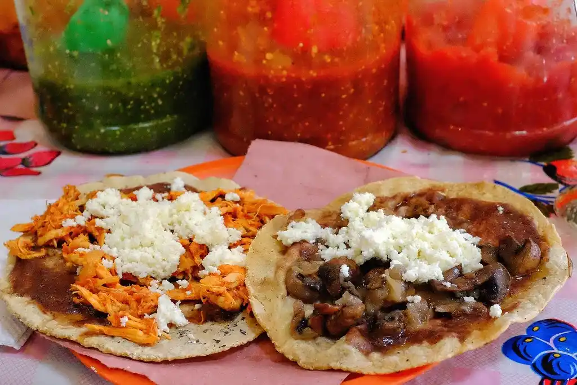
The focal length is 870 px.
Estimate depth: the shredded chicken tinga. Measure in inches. 13.4 in
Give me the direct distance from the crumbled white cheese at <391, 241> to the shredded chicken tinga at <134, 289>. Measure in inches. 4.1 in
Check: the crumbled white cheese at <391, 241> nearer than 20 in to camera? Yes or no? Yes
